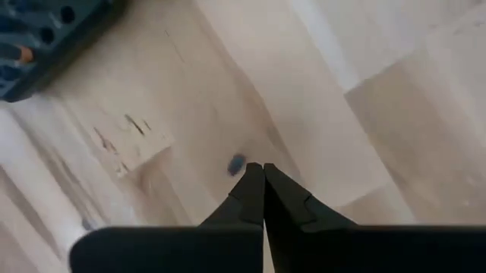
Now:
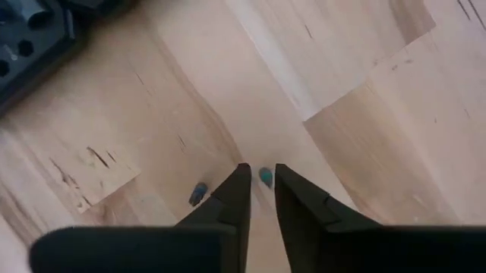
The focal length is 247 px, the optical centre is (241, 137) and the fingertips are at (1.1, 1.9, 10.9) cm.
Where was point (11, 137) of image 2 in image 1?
[58, 103]
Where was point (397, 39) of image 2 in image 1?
out of view
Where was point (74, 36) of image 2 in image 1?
[112, 1]
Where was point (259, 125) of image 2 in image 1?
[297, 97]
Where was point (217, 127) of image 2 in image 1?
[253, 100]
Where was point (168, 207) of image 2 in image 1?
[202, 180]
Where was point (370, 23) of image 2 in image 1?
out of view
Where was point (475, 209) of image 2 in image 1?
out of view
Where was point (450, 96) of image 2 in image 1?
out of view
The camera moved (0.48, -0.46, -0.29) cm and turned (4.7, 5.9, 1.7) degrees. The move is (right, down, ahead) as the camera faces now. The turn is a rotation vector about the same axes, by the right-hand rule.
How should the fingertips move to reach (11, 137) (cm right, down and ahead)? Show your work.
In image 1: (58, 103)
Lens distortion: small
Corrected for the turn = (58, 103) rotated by (-4.7, -5.9, -1.7) degrees = (16, 128)
Disparity in y = 128 - 137 = -9 px, too small to triangulate
Estimated depth ≈ 13.6 cm
Right of the camera = (x - centre x) * depth / focal length = (11 - 241) * 13.6 / 247 = -12.7 cm
Down from the camera = (y - centre y) * depth / focal length = (137 - 137) * 13.6 / 247 = 0.0 cm
From the fingertips = (right, down, depth) - fingertips = (-12.7, 0.0, 13.6) - (1.1, 1.9, 10.9) = (-13.8, -1.9, 2.7) cm
Between the fingers? no
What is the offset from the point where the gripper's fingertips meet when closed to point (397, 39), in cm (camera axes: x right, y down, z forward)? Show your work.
In image 1: out of view, so can't triangulate
Estimated depth ≈ 13.0 cm
Right of the camera = (x - centre x) * depth / focal length = (397 - 241) * 13.0 / 247 = 8.2 cm
Down from the camera = (y - centre y) * depth / focal length = (39 - 137) * 13.0 / 247 = -5.2 cm
From the fingertips = (right, down, depth) - fingertips = (8.2, -5.2, 13.0) - (1.1, 1.9, 10.9) = (7.1, -7.1, 2.1) cm
Between the fingers? no
